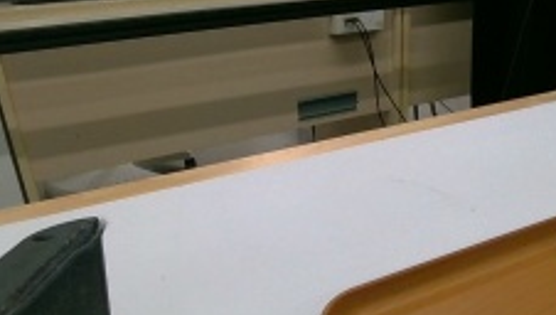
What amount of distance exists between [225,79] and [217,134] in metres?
0.156

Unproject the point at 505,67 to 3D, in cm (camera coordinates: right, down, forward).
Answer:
(61.7, -24.1, 146.4)

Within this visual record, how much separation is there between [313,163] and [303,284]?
199mm

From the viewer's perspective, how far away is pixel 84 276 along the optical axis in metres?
0.085

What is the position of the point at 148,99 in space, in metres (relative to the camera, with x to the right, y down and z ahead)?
(-0.340, -0.149, 1.432)

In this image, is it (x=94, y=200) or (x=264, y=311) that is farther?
(x=94, y=200)

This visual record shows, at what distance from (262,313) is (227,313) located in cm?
1.8

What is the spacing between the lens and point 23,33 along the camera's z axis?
101.0 cm

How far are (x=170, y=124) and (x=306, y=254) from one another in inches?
47.61

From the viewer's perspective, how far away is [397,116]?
69.14 inches

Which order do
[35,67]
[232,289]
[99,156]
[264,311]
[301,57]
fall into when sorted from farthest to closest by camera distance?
[301,57] > [99,156] > [35,67] > [232,289] > [264,311]

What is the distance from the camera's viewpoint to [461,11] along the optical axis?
1720 millimetres

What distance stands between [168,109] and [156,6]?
28.7cm

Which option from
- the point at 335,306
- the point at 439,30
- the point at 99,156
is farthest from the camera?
the point at 439,30

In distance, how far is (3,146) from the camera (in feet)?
4.222

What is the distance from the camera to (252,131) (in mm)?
1586

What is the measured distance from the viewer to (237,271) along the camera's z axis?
30.6 cm

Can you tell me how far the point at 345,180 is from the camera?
0.428m

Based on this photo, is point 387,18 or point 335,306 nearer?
point 335,306

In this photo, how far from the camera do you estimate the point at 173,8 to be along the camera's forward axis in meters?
1.274

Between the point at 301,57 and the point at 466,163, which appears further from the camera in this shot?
the point at 301,57

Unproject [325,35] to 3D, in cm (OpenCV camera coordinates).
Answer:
(13.8, -34.6, 157.1)

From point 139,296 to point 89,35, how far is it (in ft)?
2.887
